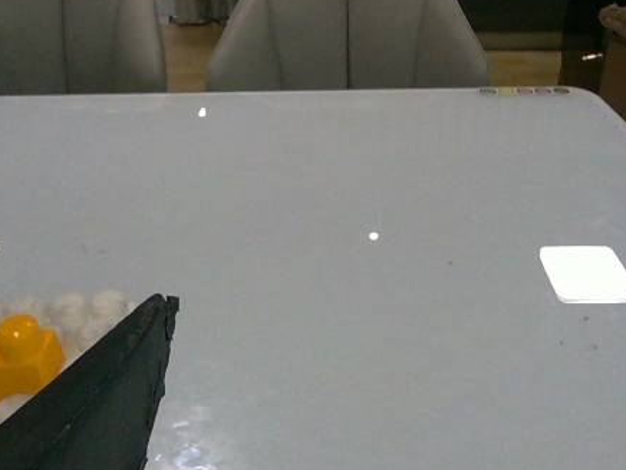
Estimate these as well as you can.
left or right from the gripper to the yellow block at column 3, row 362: left
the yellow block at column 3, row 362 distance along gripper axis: 0.175 m
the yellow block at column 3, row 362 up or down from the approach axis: down
